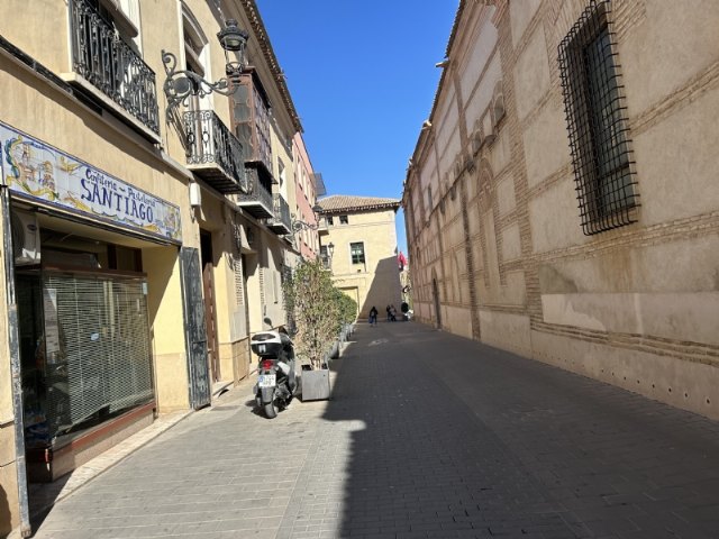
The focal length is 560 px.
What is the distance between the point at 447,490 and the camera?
13.6ft

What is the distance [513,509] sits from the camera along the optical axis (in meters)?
3.69

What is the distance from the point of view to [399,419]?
6688 mm

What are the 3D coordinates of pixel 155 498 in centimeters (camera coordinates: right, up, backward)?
(-162, -181, -444)

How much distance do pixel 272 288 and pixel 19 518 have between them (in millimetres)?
11419

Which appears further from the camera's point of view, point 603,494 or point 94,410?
point 94,410

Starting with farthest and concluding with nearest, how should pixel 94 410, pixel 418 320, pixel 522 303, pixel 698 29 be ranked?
pixel 418 320, pixel 522 303, pixel 94 410, pixel 698 29

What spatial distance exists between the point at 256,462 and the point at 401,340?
15081mm

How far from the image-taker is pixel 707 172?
5098 millimetres

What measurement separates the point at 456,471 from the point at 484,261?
1052 cm

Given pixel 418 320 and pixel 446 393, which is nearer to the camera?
pixel 446 393

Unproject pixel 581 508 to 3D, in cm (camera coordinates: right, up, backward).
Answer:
(143, -154, -362)

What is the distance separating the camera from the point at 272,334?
771cm

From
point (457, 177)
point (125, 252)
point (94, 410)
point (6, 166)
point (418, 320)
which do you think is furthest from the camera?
point (418, 320)

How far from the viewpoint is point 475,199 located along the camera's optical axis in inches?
592

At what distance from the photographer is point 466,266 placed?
56.6 ft

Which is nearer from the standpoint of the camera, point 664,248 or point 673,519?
point 673,519

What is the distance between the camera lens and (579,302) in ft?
27.0

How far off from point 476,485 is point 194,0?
9.23 meters

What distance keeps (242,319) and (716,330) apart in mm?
8403

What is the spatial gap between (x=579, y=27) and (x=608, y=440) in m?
5.23

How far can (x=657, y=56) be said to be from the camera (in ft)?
18.7

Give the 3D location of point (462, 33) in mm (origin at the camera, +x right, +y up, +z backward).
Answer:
(2651, 6098, -14422)
